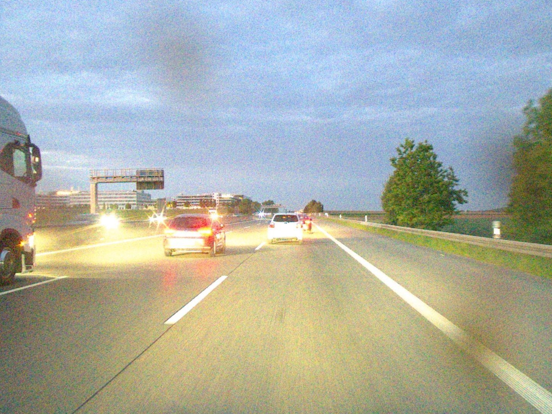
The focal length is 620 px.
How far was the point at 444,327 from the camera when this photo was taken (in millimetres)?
8342

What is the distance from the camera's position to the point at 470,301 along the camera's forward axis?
1083cm

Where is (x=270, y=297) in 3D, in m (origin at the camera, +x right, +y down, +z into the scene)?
(-0.11, 1.59, 11.59)

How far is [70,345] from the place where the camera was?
24.2 ft

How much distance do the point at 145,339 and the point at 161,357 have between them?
0.98 meters

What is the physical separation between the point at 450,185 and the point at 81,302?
4458cm

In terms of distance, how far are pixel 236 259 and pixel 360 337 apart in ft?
42.9

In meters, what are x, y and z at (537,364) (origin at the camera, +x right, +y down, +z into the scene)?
(2.71, 1.55, 6.29)

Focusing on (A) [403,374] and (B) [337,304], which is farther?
(B) [337,304]

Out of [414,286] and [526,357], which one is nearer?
[526,357]

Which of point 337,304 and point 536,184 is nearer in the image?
point 337,304

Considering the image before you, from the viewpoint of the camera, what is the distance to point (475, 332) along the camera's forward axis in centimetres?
795

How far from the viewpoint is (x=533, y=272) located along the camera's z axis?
628 inches

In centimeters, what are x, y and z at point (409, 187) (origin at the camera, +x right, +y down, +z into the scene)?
(1156, -163, 5344)

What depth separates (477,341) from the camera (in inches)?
291

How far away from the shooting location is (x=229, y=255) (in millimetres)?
22743

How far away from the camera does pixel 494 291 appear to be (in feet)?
40.3

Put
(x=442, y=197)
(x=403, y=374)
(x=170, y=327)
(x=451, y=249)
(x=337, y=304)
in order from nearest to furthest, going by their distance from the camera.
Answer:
(x=403, y=374)
(x=170, y=327)
(x=337, y=304)
(x=451, y=249)
(x=442, y=197)

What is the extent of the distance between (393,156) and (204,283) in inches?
1755

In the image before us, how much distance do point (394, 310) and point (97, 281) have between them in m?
7.28

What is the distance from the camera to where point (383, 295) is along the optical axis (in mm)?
11581

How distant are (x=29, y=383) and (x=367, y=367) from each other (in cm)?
318

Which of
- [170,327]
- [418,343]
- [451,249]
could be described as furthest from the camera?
[451,249]
